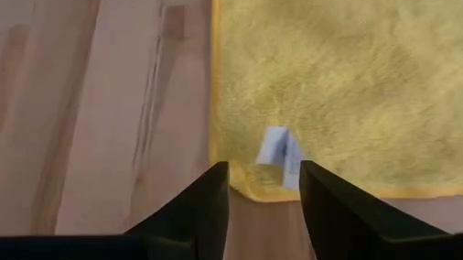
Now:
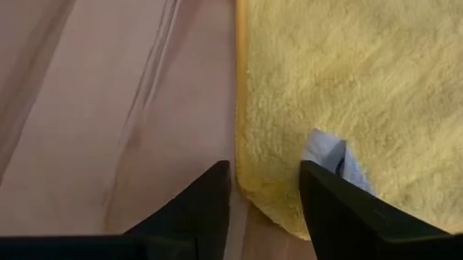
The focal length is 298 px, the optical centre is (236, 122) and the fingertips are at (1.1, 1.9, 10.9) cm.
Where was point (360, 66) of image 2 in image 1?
[306, 70]
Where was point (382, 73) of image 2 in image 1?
[324, 75]
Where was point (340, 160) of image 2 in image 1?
[285, 143]
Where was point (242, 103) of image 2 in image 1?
[214, 105]
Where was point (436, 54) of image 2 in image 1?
[372, 55]
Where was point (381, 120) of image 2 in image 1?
[320, 111]
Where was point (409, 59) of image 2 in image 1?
[348, 61]
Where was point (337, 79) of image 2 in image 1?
[286, 82]
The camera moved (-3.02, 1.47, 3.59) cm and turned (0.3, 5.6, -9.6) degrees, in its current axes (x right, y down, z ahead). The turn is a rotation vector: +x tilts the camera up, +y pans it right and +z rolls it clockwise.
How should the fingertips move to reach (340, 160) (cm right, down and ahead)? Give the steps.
Match in image 1: (285, 143)
Lens distortion: small
With the camera's turn undone = (285, 143) rotated by (-0.3, -5.6, 9.6) degrees = (251, 150)
Shift in x = 251 − 340 = -89 px
Pixels from centre = 251 − 236 = 15 px
Depth = (focal length × move right − pixels from centre × move ahead) ÷ shift = (298 × (-3.02) − 15 × 3.59) ÷ (-89) = (-899.96 − 53.85) ÷ (-89) = -953.81 ÷ (-89) = 10.7 cm
Right of the camera = (x − centre x) × depth ÷ focal length = (340 − 236) × 10.7 ÷ 298 = 3.7 cm
Down from the camera = (y − centre y) × depth ÷ focal length = (160 − 122) × 10.7 ÷ 298 = 1.4 cm
From the fingertips = (right, down, depth) − fingertips = (3.7, 1.4, 10.7) − (1.1, 1.9, 10.9) = (2.6, -0.5, -0.2) cm
Would closing now pinch that exact spot? maybe
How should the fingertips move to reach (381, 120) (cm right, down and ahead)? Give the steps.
Match in image 1: (320, 111)
Lens distortion: small
With the camera's turn undone = (320, 111) rotated by (-0.3, -5.6, 9.6) degrees = (290, 124)
Shift in x = 290 − 381 = -91 px
Pixels from centre = 290 − 236 = 54 px
Depth = (focal length × move right − pixels from centre × move ahead) ÷ shift = (298 × (-3.02) − 54 × 3.59) ÷ (-91) = (-899.96 − 193.86) ÷ (-91) = -1093.82 ÷ (-91) = 12.0 cm
Right of the camera = (x − centre x) × depth ÷ focal length = (381 − 236) × 12.0 ÷ 298 = 5.8 cm
Down from the camera = (y − centre y) × depth ÷ focal length = (120 − 122) × 12.0 ÷ 298 = -0.1 cm
From the fingertips = (right, down, depth) − fingertips = (5.8, -0.1, 12.0) − (1.1, 1.9, 10.9) = (4.7, -2.0, 1.1) cm
Would closing now pinch that exact spot? no
